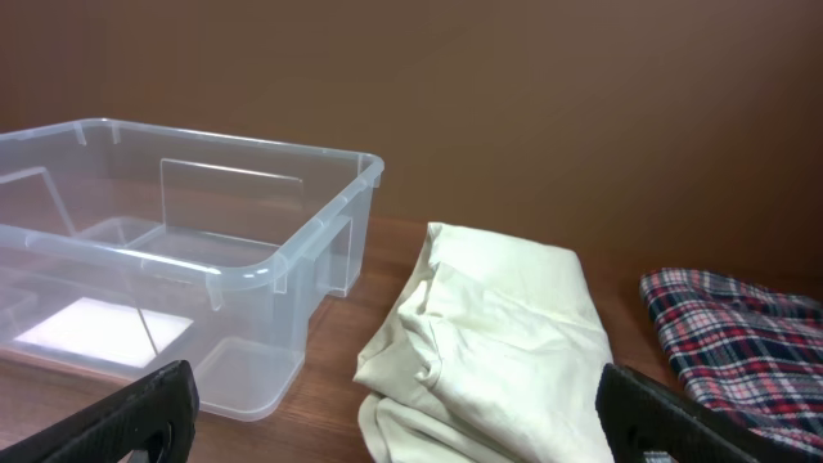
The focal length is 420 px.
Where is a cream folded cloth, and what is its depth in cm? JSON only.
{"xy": [495, 340], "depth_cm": 29.5}
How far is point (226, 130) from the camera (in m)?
0.632
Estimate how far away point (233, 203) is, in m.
0.515
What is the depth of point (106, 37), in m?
0.601
